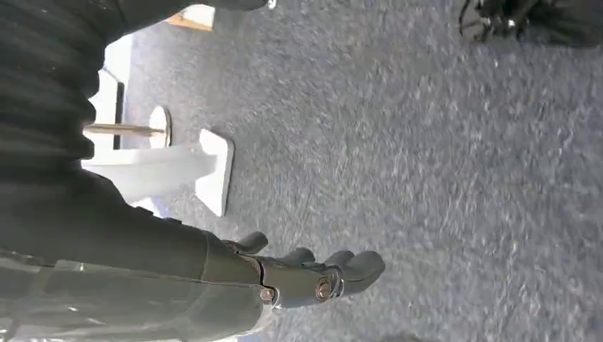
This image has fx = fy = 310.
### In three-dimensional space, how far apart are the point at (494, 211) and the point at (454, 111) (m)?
0.168 metres

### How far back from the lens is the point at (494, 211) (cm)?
46.6 centimetres

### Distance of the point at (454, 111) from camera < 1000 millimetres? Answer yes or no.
yes

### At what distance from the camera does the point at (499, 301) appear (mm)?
469 millimetres

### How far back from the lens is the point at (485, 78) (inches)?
18.2 inches

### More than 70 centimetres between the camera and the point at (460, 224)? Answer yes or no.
no

